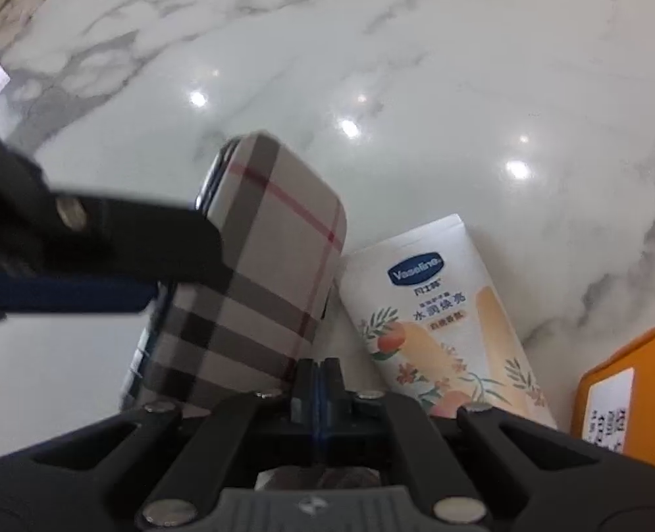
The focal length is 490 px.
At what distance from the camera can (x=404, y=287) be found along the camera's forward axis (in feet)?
0.58

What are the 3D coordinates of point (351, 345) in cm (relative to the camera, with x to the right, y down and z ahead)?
(0.9, 2.9, 18.1)

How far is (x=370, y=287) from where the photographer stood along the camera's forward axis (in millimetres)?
181

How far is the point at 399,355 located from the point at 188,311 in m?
0.07

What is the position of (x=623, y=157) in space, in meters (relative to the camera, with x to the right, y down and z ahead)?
(0.143, -0.051, 0.203)

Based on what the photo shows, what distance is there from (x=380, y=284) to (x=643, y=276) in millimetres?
115

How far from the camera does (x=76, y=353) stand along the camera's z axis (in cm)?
18.9

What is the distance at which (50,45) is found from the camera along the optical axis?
0.929 ft

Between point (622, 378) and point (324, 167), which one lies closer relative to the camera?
point (622, 378)

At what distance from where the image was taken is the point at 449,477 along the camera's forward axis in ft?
0.21

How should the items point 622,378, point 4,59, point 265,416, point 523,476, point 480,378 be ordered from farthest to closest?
point 4,59, point 480,378, point 622,378, point 265,416, point 523,476

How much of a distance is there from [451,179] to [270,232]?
9.8cm

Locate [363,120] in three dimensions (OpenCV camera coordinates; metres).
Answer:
(0.017, -0.068, 0.223)

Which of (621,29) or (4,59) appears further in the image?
(4,59)

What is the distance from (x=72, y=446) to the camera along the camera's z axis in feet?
0.23

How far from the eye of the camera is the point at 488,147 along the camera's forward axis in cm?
21.1

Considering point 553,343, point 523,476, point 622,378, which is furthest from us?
point 553,343

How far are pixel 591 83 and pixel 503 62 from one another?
0.164ft

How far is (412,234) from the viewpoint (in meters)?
0.19

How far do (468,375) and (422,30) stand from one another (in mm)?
190

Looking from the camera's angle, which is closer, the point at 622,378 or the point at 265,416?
the point at 265,416

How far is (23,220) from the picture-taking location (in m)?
0.06
